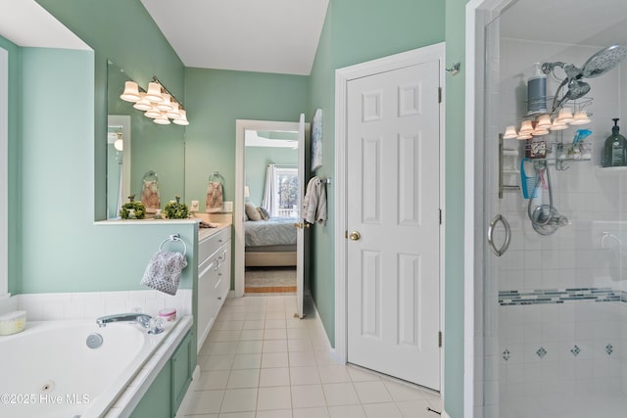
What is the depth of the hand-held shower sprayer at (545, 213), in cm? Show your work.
Edges: (539, 162), (561, 227)
Actual size ≈ 34.0 cm
Apparent size = √((561 − 539)² + (227 − 162)²) = 69 px
Focal length ≈ 290 px
Distance = focal length × actual size ÷ apparent size = 290 × 34.0 ÷ 69 = 142.9 cm
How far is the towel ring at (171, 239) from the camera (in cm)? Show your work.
Edges: (159, 247), (187, 247)
Actual size ≈ 16.9 cm
Apparent size = 187 − 159 = 28 px
Distance = focal length × actual size ÷ apparent size = 290 × 16.9 ÷ 28 = 175.0 cm
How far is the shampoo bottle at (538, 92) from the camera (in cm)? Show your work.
Edges: (536, 63), (536, 114)
Actual size ≈ 24.5 cm
Apparent size = 114 − 63 = 51 px
Distance = focal length × actual size ÷ apparent size = 290 × 24.5 ÷ 51 = 139.3 cm
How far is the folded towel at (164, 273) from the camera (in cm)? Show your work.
Edges: (178, 251), (162, 293)
Actual size ≈ 25.0 cm
Apparent size = √((178 − 162)² + (293 − 251)²) = 45 px
Distance = focal length × actual size ÷ apparent size = 290 × 25.0 ÷ 45 = 161.1 cm
